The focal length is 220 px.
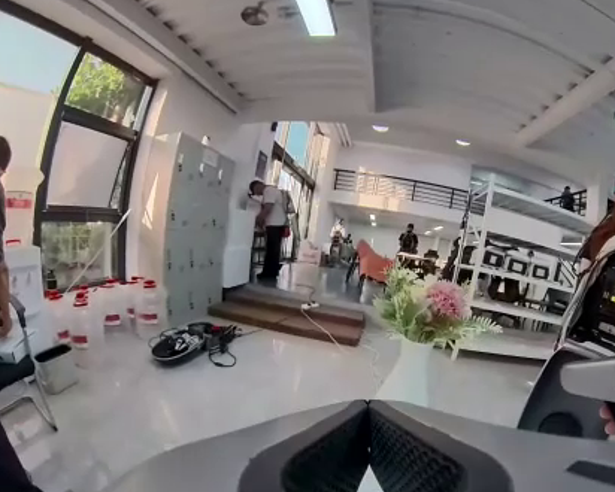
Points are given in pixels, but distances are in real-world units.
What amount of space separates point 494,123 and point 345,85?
1838 millimetres

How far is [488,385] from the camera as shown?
1238 millimetres

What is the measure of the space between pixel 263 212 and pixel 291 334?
1.883m

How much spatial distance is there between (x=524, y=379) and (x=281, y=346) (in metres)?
2.434

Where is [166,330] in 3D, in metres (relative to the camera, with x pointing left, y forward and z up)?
(1.273, 1.816, -0.673)

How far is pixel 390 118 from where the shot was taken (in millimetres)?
2488

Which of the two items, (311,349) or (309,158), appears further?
(309,158)

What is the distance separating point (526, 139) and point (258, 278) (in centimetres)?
415.8

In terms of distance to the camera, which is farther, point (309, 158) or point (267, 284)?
point (309, 158)

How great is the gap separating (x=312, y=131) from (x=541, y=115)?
5010mm

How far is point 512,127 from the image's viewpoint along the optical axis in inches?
76.62

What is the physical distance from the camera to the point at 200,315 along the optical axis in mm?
2403

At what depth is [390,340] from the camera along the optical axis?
7.166 ft

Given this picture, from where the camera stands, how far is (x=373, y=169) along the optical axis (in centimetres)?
548.9

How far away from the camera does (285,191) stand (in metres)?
3.508

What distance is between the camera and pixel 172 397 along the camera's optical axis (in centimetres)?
110.9

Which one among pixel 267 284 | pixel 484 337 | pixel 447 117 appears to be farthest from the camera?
pixel 267 284

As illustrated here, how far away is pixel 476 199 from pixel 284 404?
2.754 m

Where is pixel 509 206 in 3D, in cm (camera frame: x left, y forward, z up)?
(-223.1, 193.0, 57.7)

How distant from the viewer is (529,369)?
55.31 inches

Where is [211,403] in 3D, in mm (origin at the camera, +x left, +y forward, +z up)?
(617, 1116, -879)

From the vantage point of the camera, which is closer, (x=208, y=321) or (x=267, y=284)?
(x=208, y=321)

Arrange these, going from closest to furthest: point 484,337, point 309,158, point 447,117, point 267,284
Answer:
1. point 484,337
2. point 447,117
3. point 267,284
4. point 309,158
